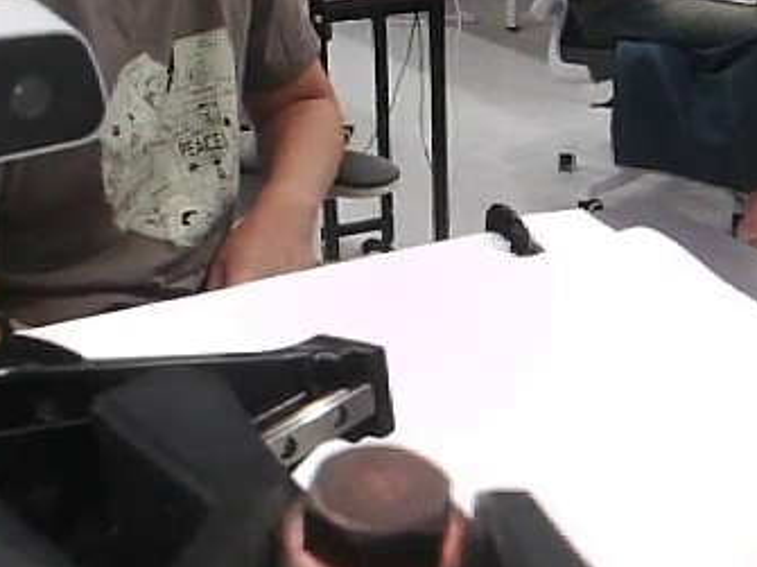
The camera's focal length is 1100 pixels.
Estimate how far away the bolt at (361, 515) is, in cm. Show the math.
True size: about 1.4 cm
Edges: (306, 515), (450, 515)
Size in pixels = 450 - 306 = 144 px
Depth = focal length * true size / size in pixels = 1100 * 1.4 / 144 = 10.7 cm
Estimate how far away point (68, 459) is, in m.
0.190
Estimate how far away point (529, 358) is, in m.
0.673
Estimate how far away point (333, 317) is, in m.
0.731
